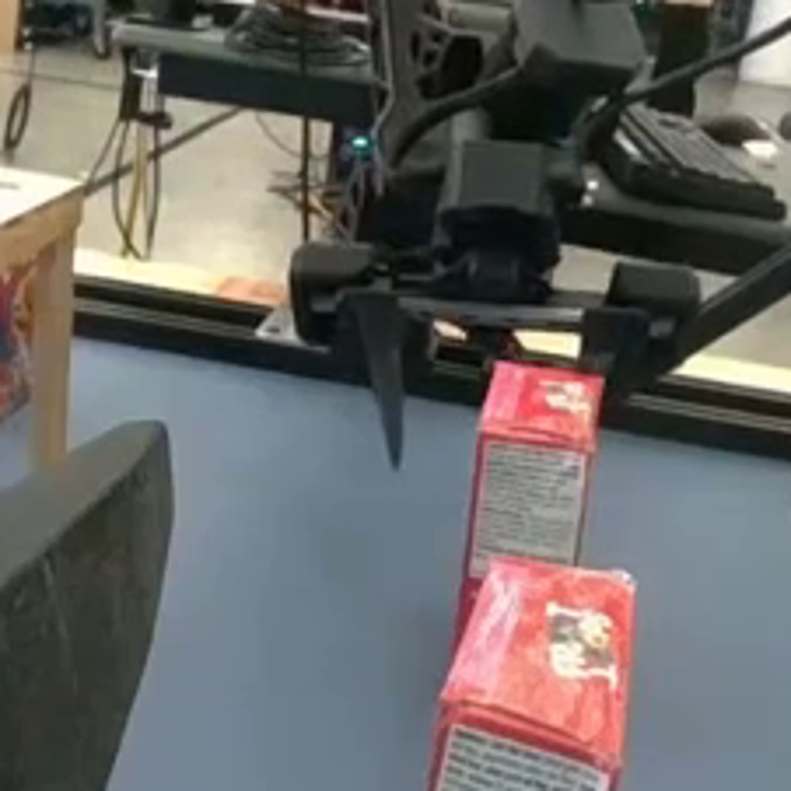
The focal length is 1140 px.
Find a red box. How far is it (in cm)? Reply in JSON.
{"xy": [530, 736], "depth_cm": 25.2}
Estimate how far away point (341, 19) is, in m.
1.27
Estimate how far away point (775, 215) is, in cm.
109.9
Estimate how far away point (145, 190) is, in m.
1.43
